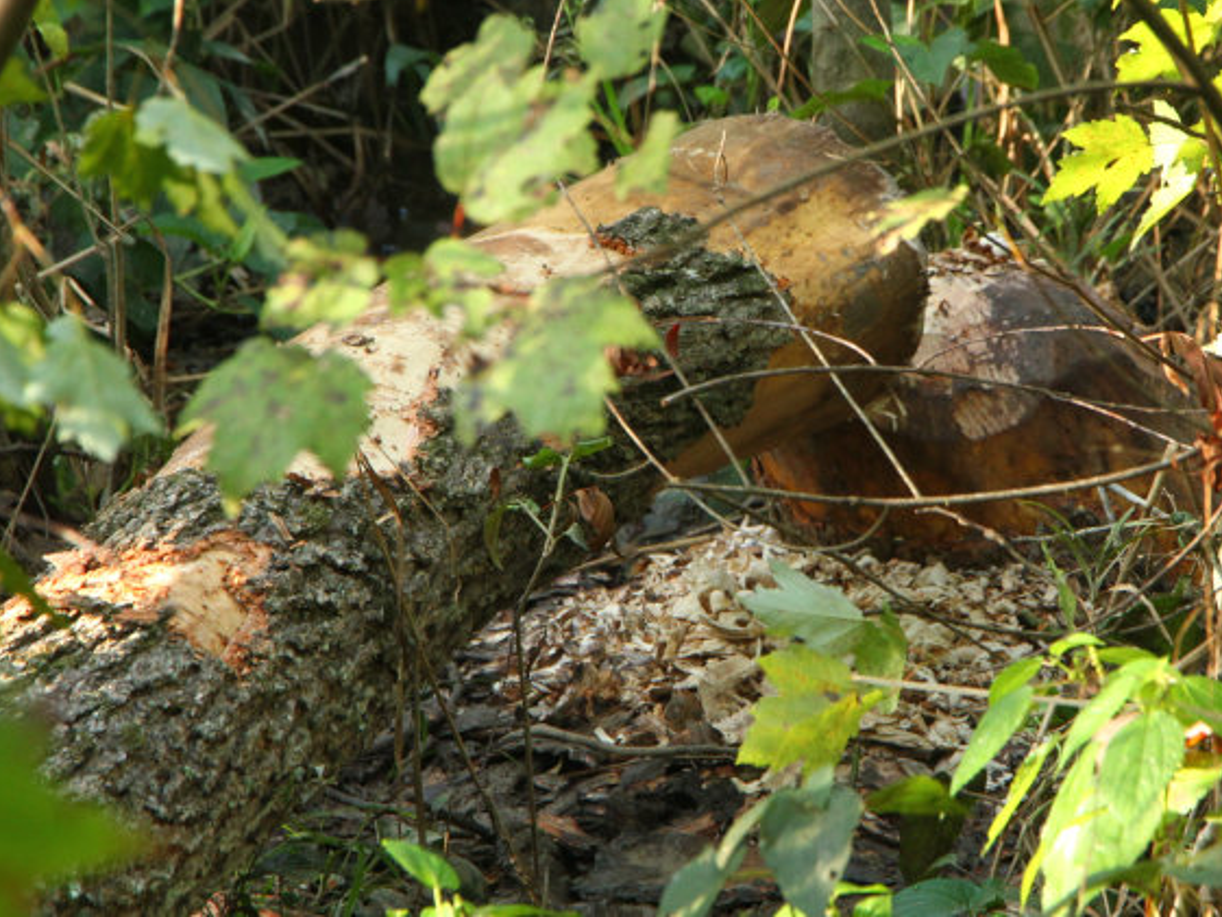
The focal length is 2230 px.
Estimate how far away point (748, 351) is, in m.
2.447
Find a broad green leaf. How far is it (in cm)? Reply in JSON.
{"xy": [506, 123], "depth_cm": 106.5}
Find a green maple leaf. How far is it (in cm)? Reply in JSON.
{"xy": [279, 412], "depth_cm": 103.3}
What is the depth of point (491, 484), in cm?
215.2
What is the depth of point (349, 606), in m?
1.960
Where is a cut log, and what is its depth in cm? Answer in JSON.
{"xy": [432, 517], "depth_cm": 208.8}
